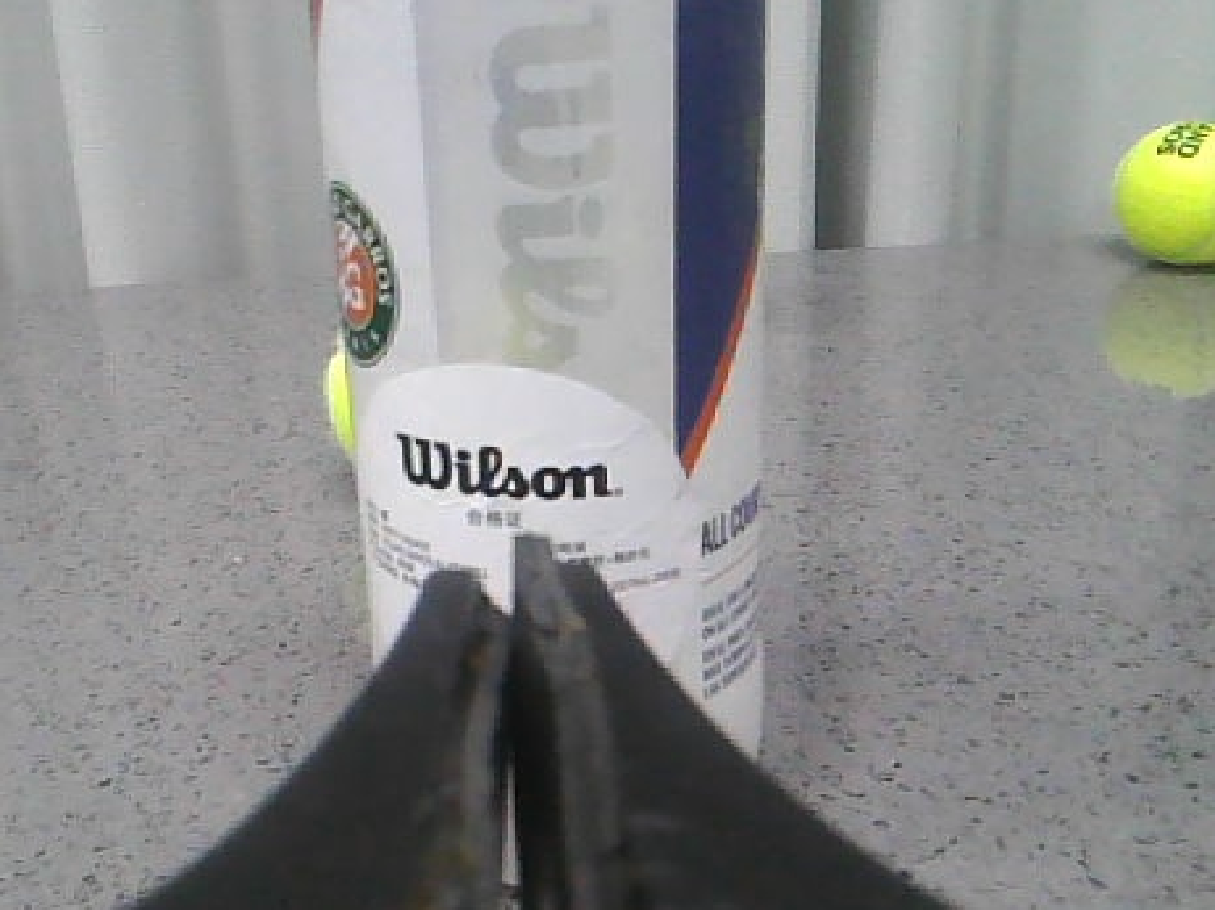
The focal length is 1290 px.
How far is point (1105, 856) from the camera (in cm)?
23.8
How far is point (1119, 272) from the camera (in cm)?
60.0
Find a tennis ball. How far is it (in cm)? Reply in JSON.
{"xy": [1200, 180], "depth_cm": 56.4}
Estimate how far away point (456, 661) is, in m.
0.094
